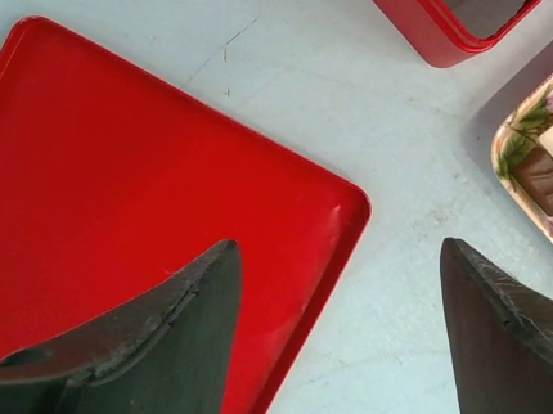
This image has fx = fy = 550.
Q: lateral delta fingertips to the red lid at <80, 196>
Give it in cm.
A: left: 13.5cm
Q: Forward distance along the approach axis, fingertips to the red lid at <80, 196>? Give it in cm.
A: ~9.5cm
